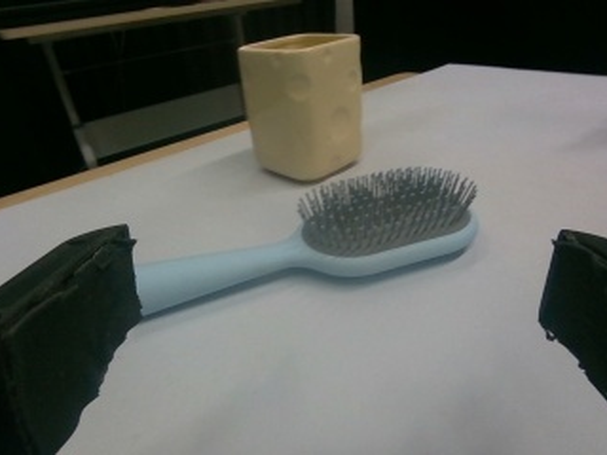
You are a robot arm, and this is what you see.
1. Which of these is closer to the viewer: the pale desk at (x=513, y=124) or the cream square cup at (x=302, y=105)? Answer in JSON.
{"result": "cream square cup"}
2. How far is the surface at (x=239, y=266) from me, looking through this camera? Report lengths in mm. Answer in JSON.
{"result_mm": 240}
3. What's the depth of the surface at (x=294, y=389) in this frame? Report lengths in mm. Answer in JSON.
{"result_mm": 185}
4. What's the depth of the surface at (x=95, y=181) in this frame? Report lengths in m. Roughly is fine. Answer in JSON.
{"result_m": 0.42}
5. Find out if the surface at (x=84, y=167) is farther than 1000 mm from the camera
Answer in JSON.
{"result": true}
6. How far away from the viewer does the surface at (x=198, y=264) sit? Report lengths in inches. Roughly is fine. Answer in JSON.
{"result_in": 9}
